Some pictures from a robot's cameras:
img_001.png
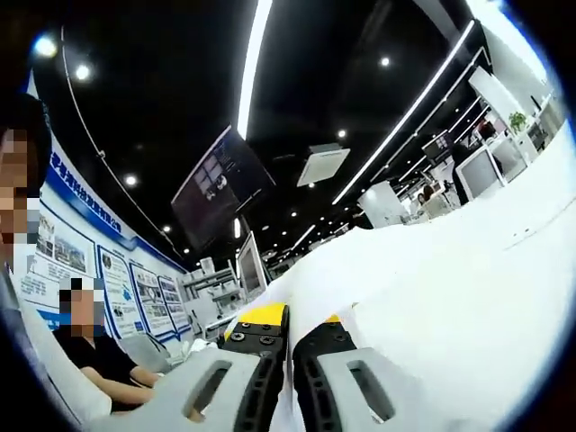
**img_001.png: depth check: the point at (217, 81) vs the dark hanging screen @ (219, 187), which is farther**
The point at (217, 81)

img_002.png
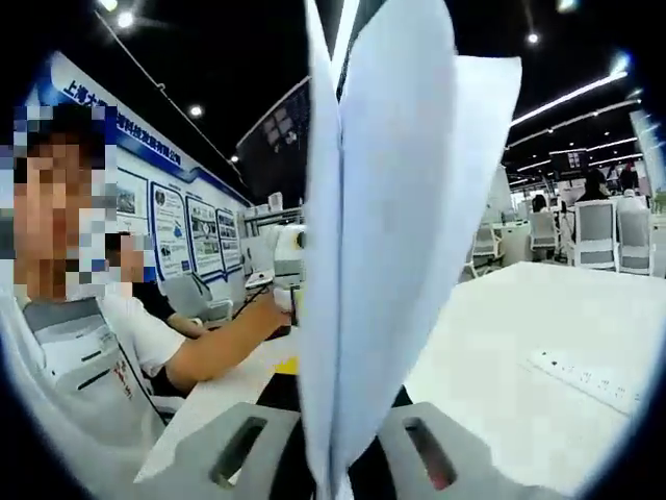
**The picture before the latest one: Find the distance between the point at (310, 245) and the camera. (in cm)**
566 centimeters

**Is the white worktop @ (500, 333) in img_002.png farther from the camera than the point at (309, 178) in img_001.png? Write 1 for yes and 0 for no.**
0

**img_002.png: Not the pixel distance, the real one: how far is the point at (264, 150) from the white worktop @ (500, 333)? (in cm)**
106 centimeters

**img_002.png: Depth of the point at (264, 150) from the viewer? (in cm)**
89 centimeters

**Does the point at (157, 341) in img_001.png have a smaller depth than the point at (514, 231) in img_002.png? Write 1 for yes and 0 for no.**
1

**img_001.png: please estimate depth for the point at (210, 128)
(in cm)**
217 centimeters

